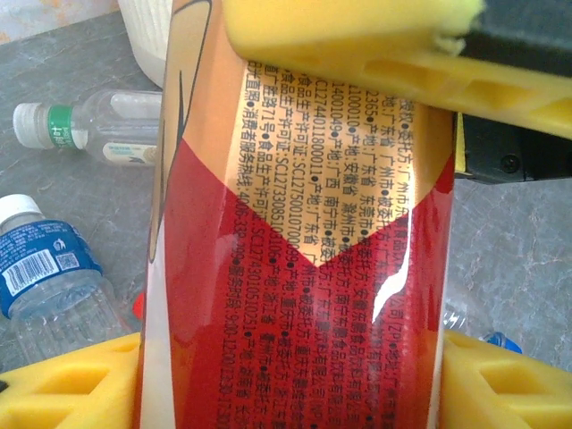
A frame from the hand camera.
The blue-label bottle near (45, 269) lies at roughly 22.7 cm from the camera.
The 3D distance between the green-banded bottle near (99, 125) and pixel (434, 262) comes to 31.9 cm.
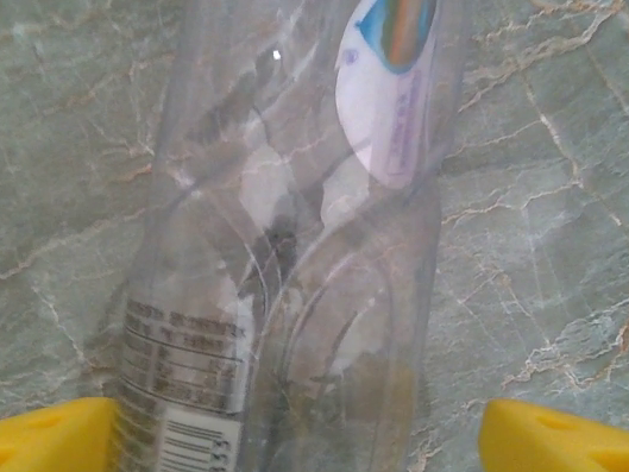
Pixel (598, 291) lies at roughly 13.3 cm from the camera.
The 3D distance between pixel (304, 26) and the white-and-purple label near (385, 114) comes to 3.1 cm.
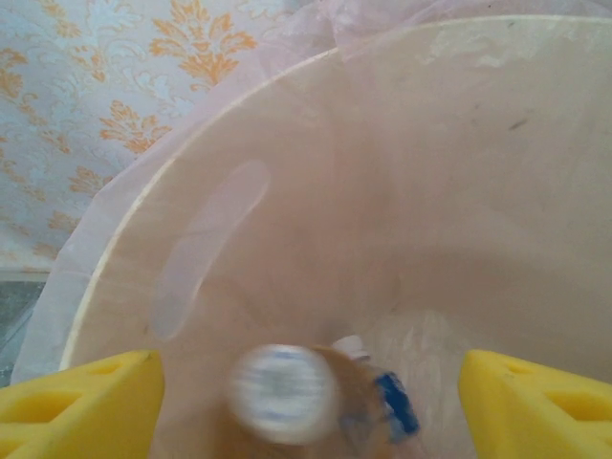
Pixel (318, 152) lies at roughly 18.1 cm from the camera.
The 3D distance between pixel (345, 60) and pixel (192, 301) comes to 12.2 cm.
